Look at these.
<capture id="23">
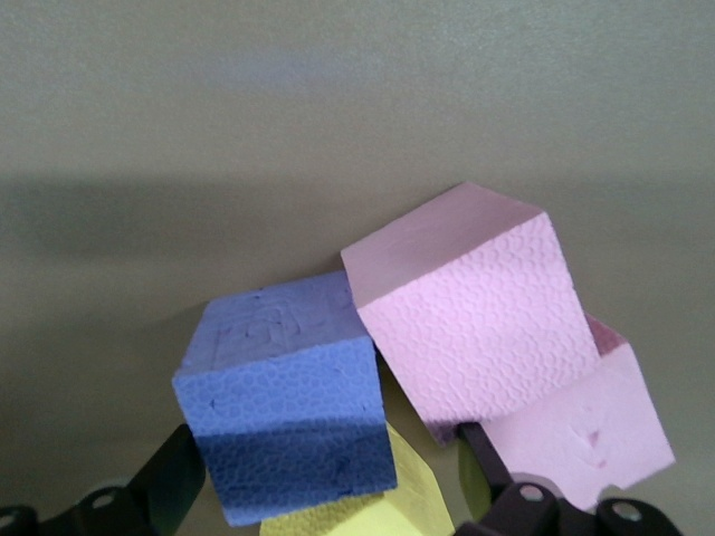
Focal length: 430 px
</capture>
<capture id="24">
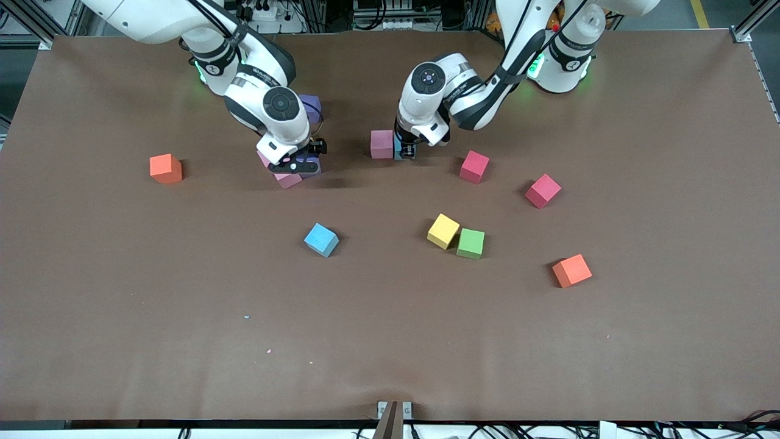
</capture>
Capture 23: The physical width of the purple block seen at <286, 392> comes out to 0.057 m.
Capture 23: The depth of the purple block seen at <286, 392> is 0.127 m.
